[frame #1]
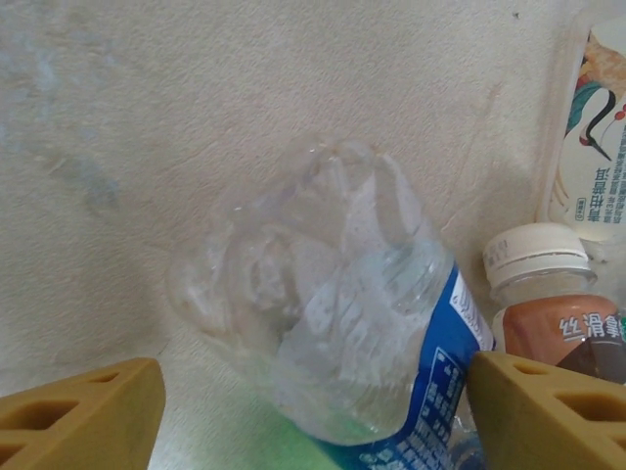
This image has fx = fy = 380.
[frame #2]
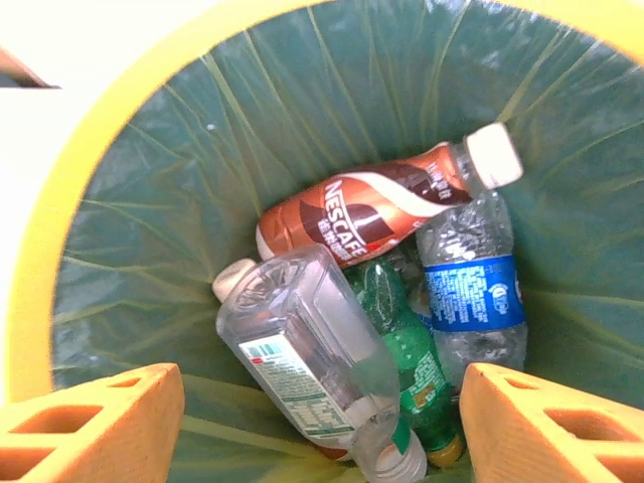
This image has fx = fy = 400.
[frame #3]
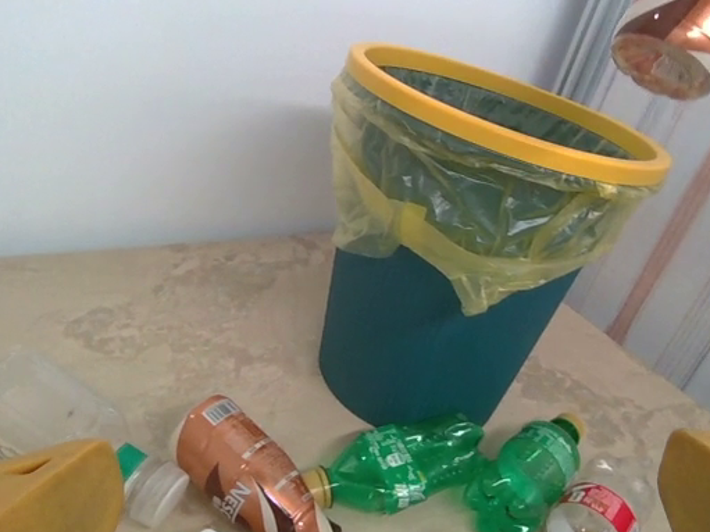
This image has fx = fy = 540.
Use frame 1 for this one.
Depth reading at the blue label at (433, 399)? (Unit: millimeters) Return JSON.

{"value_mm": 80}

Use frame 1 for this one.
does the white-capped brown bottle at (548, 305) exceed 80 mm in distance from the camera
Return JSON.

{"value": true}

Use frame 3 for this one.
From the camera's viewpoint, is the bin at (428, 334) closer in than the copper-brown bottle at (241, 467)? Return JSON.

{"value": false}

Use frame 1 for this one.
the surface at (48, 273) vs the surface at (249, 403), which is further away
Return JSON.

{"value": "surface at (249, 403)"}

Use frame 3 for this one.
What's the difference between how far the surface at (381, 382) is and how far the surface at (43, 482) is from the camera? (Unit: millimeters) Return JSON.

{"value_mm": 402}

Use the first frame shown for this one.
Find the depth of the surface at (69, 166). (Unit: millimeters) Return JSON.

{"value_mm": 93}

